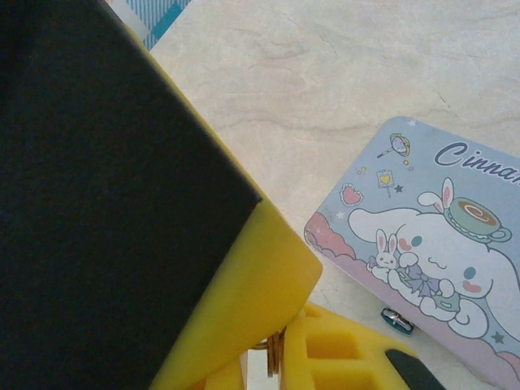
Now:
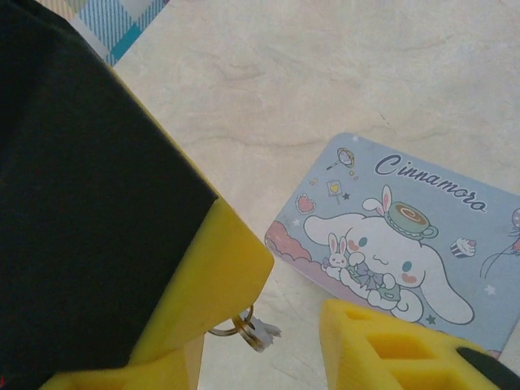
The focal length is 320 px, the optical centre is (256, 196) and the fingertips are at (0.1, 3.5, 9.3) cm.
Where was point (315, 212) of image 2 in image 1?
[362, 205]
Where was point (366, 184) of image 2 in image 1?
[423, 176]
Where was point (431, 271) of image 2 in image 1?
[501, 281]
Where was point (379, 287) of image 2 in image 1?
[434, 294]
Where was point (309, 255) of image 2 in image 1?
[353, 252]
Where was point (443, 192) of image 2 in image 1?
[518, 189]
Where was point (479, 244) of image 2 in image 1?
out of view
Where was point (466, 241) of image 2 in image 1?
out of view
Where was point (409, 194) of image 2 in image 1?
[476, 189]
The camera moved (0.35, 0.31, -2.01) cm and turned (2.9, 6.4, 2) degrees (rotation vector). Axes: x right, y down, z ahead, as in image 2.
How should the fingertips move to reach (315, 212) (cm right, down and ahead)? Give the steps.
In image 1: (362, 205)
Lens distortion: small
Without the rotation = (362, 205) rotated by (-2.9, -6.4, -2) degrees = (324, 218)
Disparity in x = 324 - 315 = 9 px, too small to triangulate
Depth ≈ 26.7 cm
Right of the camera = (x - centre x) * depth / focal length = (315 - 256) * 26.7 / 320 = 4.9 cm
Down from the camera = (y - centre y) * depth / focal length = (212 - 196) * 26.7 / 320 = 1.3 cm
From the fingertips = (right, down, depth) - fingertips = (4.9, 1.3, 26.7) - (0.1, 3.5, 9.3) = (4.8, -2.2, 17.4) cm
Between the fingers? no
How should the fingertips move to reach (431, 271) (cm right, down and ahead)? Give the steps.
In image 1: (501, 281)
Lens distortion: small
Without the rotation = (501, 281) rotated by (-2.9, -6.4, -2) degrees = (454, 284)
Disparity in x = 454 - 431 = 23 px
Pixels from centre = 454 - 256 = 198 px
Depth = (focal length * move right - pixels from centre * move ahead) / disparity = (320 * 0.35 - 198 * (-2.01)) / 23 = (112 - (-397.98)) / 23 = 509.98 / 23 = 22.2 cm
Right of the camera ≈ 12.3 cm
Down from the camera ≈ 5.3 cm
From the fingertips = (right, down, depth) - fingertips = (12.3, 5.3, 22.2) - (0.1, 3.5, 9.3) = (12.2, 1.8, 12.9) cm
Between the fingers? no
